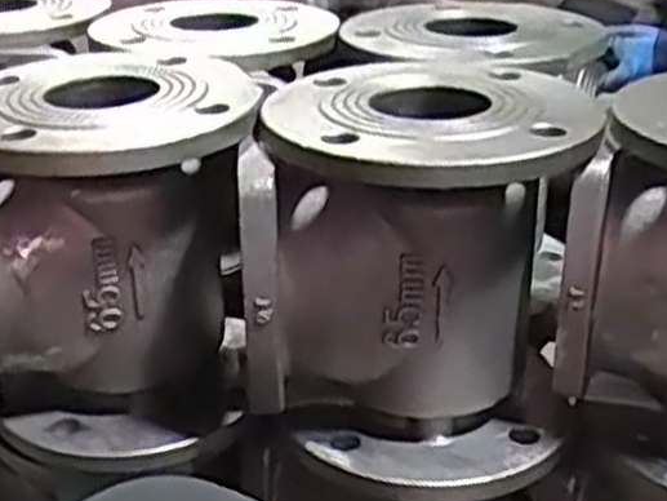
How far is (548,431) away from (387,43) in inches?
11.55

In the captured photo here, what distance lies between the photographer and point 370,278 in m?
0.551

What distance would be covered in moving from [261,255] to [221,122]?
8.0cm

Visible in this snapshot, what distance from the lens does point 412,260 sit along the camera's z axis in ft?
1.751

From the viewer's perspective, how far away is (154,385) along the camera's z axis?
2.026 feet

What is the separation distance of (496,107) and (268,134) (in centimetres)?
14.1

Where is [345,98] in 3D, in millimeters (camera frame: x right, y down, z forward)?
(6, -84, 560)

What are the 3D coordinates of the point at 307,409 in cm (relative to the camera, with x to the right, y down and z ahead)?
(-1.6, 9.7, 61.3)

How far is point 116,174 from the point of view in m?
0.554

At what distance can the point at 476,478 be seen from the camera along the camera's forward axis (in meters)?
0.572

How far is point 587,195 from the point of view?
57.5 centimetres

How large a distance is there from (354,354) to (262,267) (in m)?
0.092

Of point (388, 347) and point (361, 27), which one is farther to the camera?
point (361, 27)

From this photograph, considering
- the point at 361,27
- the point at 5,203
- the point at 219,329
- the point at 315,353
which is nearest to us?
the point at 5,203

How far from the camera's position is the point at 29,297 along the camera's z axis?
0.552 m

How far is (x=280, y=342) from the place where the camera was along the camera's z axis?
552mm

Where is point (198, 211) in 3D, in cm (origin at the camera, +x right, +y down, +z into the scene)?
(-7.9, -2.3, 58.4)

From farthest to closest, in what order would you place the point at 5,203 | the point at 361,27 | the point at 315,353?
the point at 361,27, the point at 315,353, the point at 5,203

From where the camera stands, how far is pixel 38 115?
0.539 m

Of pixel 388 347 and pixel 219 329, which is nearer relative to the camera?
pixel 388 347

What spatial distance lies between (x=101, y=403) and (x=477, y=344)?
22.8 centimetres

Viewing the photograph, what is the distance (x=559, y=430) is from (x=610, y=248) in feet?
0.382

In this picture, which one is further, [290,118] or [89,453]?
[89,453]
